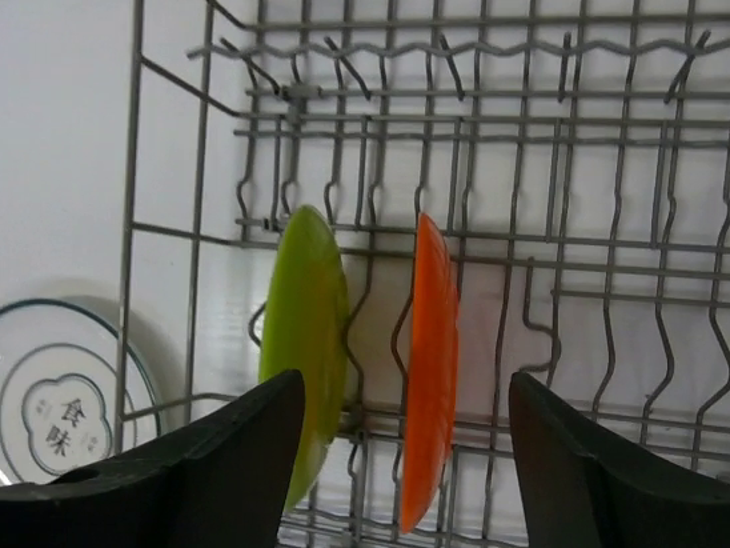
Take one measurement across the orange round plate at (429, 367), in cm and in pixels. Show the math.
Physical span ~ 11.6 cm
Edges: (424, 515), (440, 232)
Span in pixels = sqrt((440 - 424)**2 + (515 - 232)**2) = 283 px
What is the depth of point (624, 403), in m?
0.306
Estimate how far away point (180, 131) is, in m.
0.353
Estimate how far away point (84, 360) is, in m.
0.363
